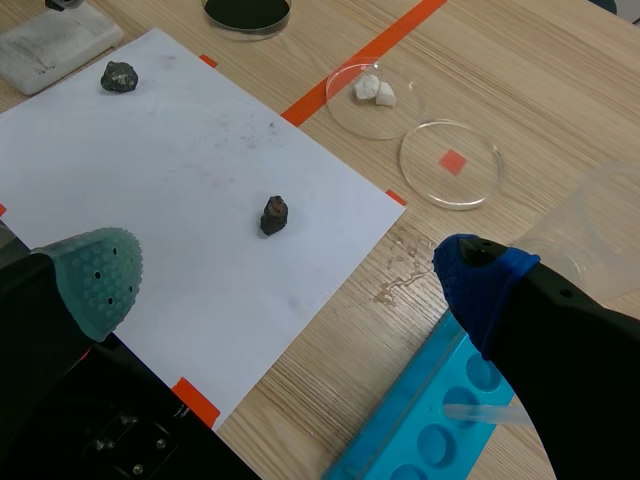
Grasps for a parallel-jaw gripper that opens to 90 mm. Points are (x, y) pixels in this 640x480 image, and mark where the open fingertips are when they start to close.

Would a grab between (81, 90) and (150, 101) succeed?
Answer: No

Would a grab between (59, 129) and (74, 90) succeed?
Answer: No

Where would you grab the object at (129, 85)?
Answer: [[87, 78], [155, 87]]

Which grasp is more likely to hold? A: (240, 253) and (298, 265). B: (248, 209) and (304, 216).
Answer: B

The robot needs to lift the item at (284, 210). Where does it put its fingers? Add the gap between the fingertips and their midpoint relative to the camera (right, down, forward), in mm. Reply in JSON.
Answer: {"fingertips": [[248, 216], [302, 221]], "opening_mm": 40, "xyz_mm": [-38, -14, 291]}

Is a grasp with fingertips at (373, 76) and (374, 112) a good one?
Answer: Yes

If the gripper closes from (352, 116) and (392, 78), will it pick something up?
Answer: Yes

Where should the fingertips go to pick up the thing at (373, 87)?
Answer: [[371, 120], [379, 71]]

